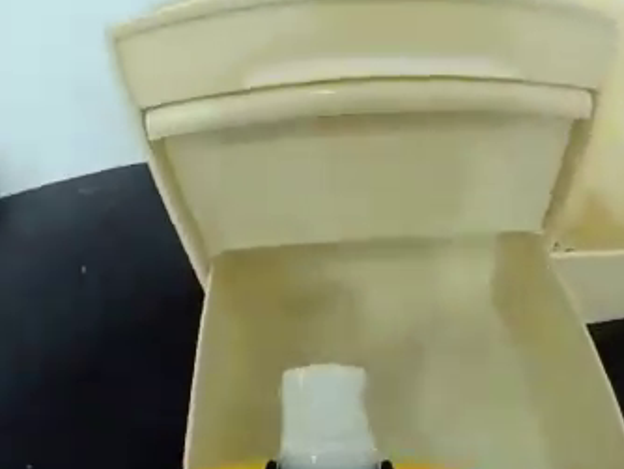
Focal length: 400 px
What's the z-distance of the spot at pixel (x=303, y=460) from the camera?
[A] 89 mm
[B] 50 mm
[A]
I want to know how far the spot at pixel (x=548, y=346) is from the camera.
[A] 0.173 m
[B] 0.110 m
[B]
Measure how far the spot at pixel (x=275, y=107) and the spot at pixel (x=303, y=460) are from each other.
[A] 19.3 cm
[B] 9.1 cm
[B]
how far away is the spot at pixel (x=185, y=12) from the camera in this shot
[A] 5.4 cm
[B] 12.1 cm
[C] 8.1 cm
[C]
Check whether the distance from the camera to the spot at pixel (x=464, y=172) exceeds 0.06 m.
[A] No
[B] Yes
[B]
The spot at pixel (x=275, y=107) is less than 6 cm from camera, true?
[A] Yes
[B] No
[B]
